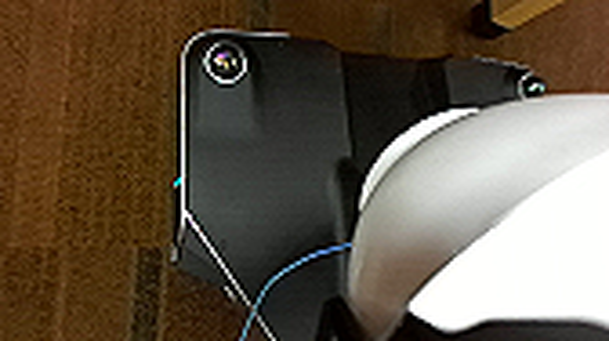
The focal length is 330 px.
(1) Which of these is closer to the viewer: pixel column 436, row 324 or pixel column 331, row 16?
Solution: pixel column 436, row 324
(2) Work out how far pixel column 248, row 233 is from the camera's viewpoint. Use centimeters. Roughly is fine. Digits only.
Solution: 42
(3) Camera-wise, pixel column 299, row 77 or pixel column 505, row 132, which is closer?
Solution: pixel column 505, row 132
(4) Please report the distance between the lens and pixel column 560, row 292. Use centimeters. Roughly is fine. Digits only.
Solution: 9
